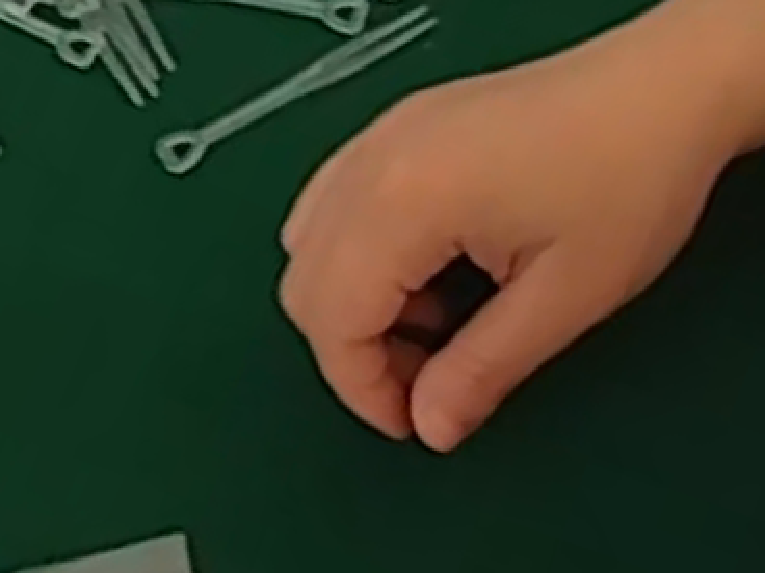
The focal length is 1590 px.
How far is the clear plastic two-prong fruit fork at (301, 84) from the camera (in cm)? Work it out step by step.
Edge pixels: (159, 162), (438, 19)
Physical size ~ 9.0 cm
Size in the image = sqrt((438 - 159)**2 + (162 - 19)**2) = 314 px
Depth = focal length * physical size / size in the image = 1590 * 9.0 / 314 = 45.6 cm
